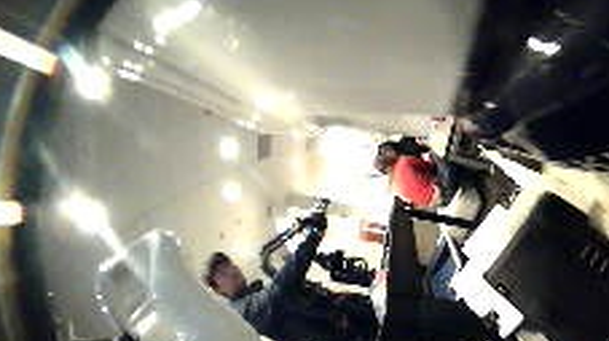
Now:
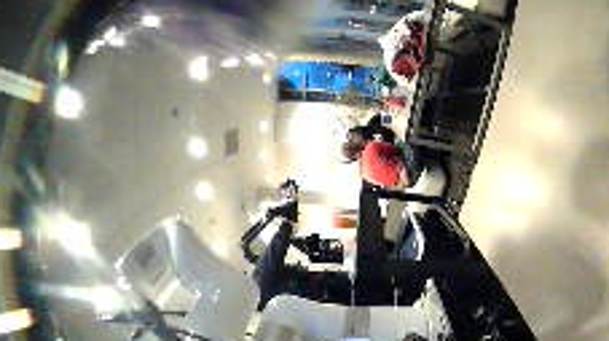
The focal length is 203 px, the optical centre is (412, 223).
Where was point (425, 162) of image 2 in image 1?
[460, 182]
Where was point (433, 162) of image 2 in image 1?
[468, 182]
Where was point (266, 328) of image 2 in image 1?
out of view
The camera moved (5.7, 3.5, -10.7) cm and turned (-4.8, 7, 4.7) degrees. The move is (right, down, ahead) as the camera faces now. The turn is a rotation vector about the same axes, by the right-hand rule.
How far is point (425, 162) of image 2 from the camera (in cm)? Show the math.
In image 1: (460, 182)
Lens distortion: small
Without the rotation = (460, 182) rotated by (4.8, -7, -4.7) degrees = (431, 162)
Disparity in x = 431 - 425 = 6 px, too small to triangulate
Depth by eye: about 204.0 cm
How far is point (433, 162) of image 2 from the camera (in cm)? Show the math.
In image 1: (468, 182)
Lens distortion: small
Without the rotation = (468, 182) rotated by (4.8, -7, -4.7) degrees = (439, 162)
Disparity in x = 439 - 433 = 6 px, too small to triangulate
Depth by eye: about 205.7 cm
